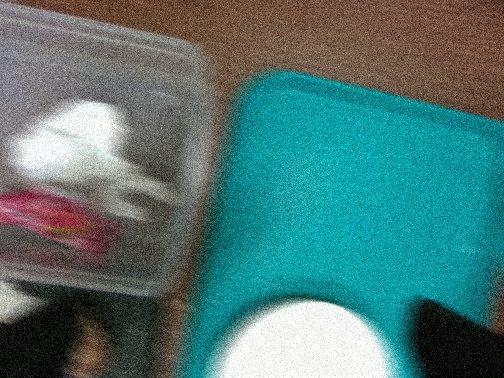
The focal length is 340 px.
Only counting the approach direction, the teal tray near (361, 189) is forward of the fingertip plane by 25.0 cm.
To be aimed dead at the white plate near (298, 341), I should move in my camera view down.
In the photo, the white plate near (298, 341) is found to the right of the gripper.
